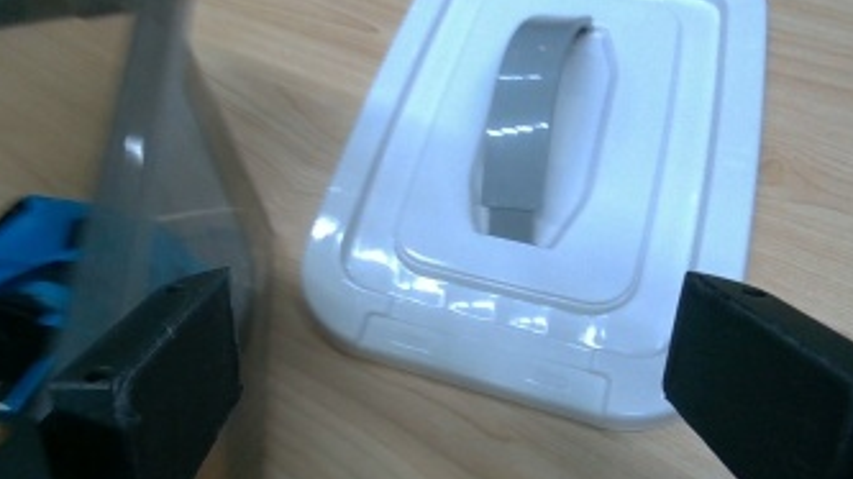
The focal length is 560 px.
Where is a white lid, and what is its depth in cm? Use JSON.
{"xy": [534, 321], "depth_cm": 21.1}
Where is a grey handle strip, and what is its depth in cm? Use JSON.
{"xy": [541, 39], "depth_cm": 21.9}
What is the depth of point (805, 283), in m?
0.210
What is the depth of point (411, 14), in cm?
29.1
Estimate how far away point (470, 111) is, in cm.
26.5
